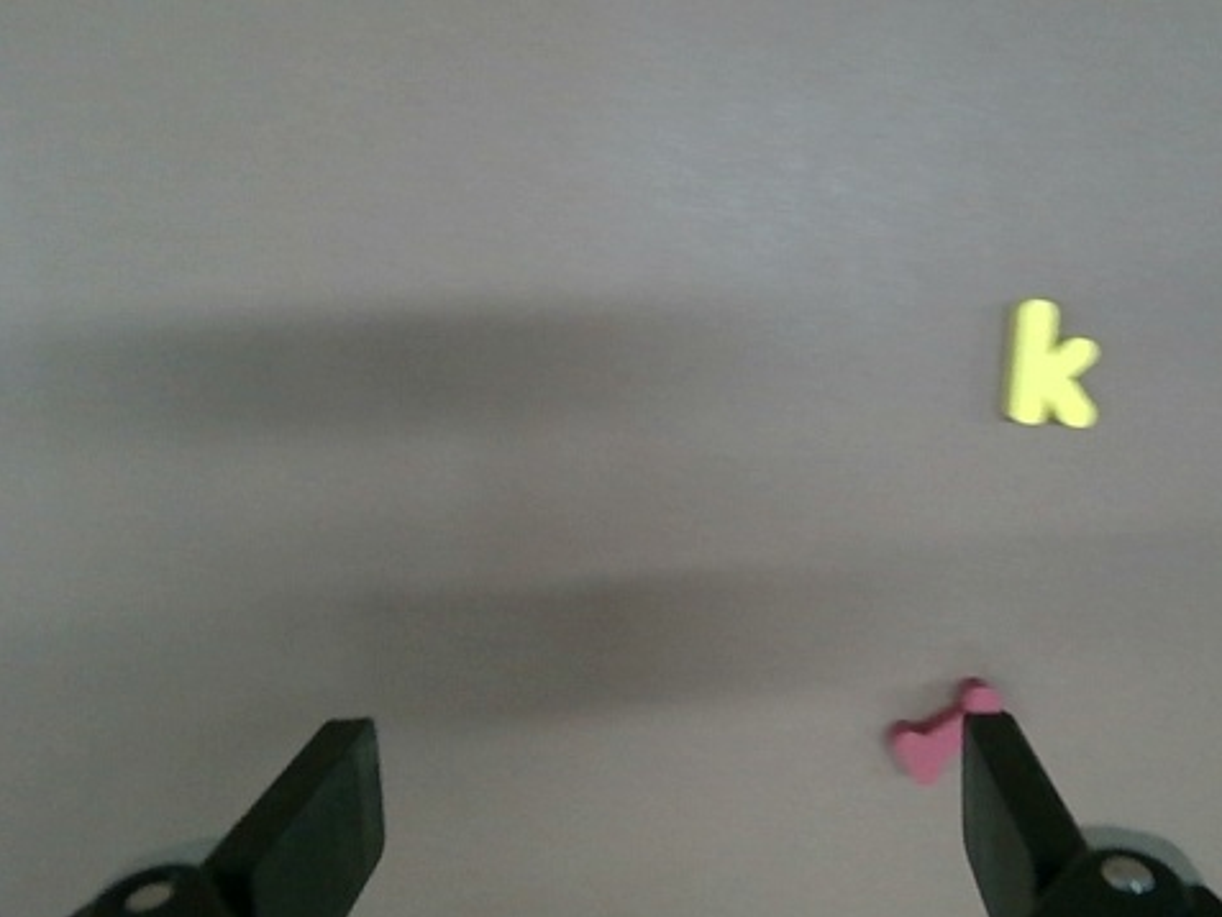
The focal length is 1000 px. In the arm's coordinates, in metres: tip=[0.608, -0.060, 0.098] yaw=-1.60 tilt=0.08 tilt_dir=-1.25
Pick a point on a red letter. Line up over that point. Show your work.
Red letter: pixel (931, 741)
Where the gripper would land: (663, 560)
Gap right in the picture ≈ 0.073 m
Gap up in the picture ≈ -0.052 m
Picture right, in the arm's axes = (cos(yaw), sin(yaw)) = (cos(-1.60), sin(-1.60)) = (-0.029, -1.000)
Picture up, in the arm's axes = (-sin(yaw), cos(yaw)) = (1.000, -0.029)
Move = gap right × picture right + gap up × picture up = 0.073 × (-0.029, -1.000) + (-0.052) × (1.000, -0.029) = (-0.054, -0.071) m
Target = tip + move = (0.608, -0.060) + (-0.054, -0.071) = (0.554, -0.131) m
Distance to move = √((-0.054)² + (-0.071)²) = 0.089 m
Lined up before the move (within 0.02 m)? 0.089 ≥ 0.02, so no
